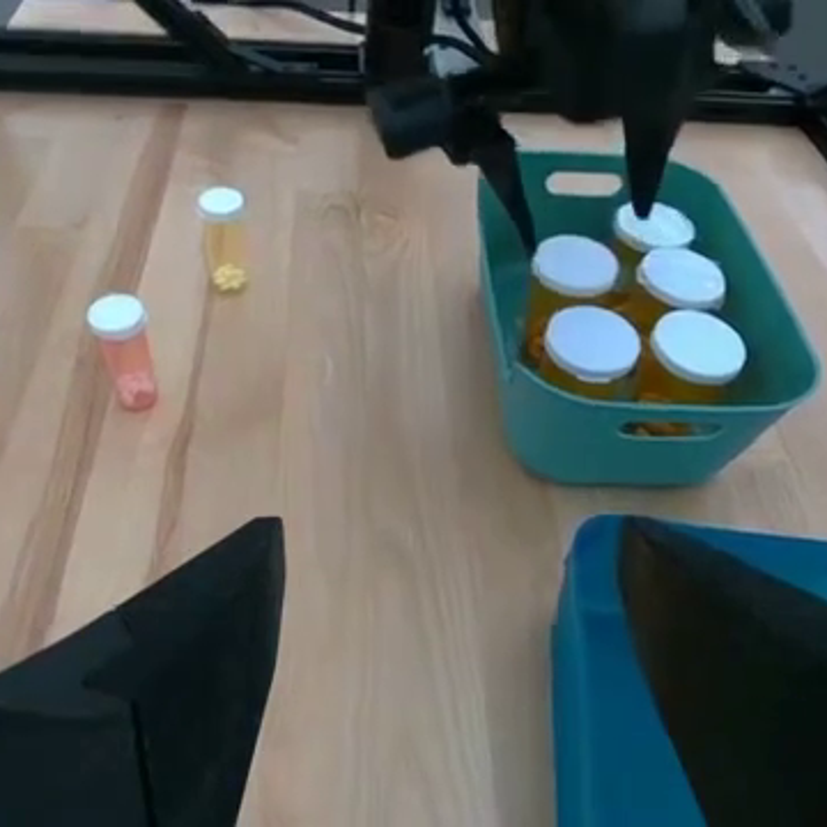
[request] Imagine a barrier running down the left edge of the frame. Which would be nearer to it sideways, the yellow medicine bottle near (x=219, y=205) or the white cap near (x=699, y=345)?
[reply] the yellow medicine bottle
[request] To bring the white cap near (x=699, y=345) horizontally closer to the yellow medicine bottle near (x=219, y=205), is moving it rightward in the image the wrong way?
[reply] yes
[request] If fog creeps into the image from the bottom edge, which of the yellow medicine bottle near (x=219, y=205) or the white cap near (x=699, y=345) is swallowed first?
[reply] the white cap
